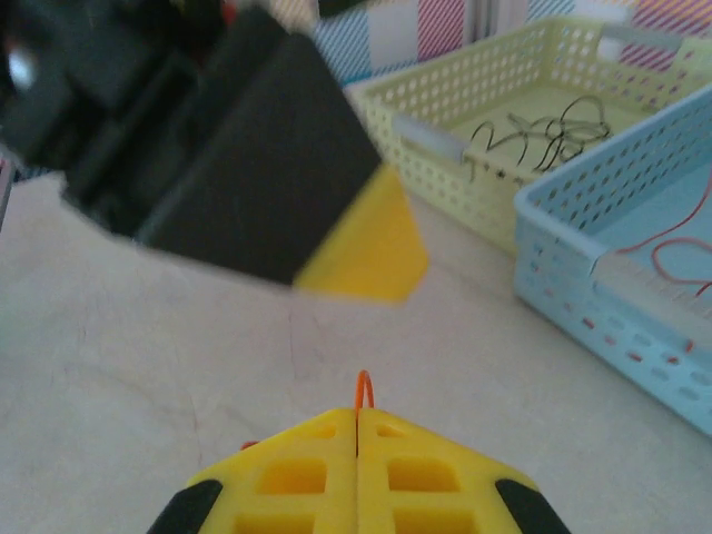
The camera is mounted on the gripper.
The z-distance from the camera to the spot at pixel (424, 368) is 27.9 centimetres.
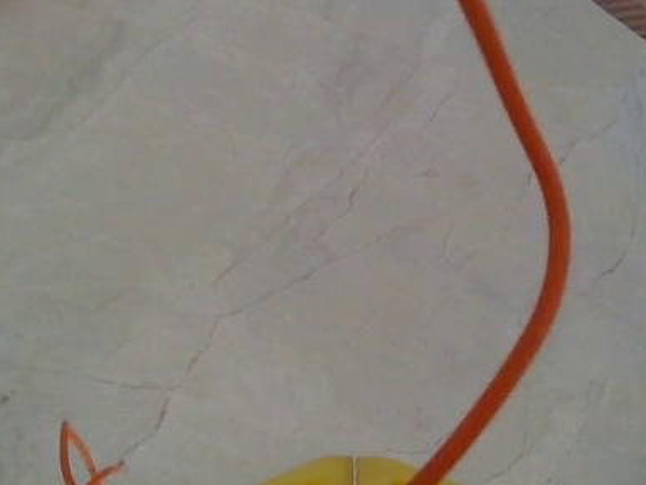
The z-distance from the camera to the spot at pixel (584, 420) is 29.6 centimetres.
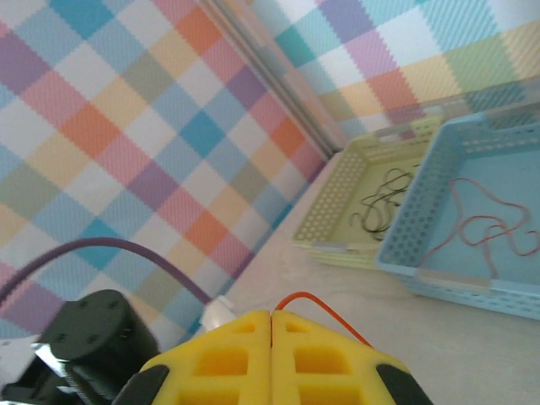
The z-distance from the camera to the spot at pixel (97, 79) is 69.8 centimetres.
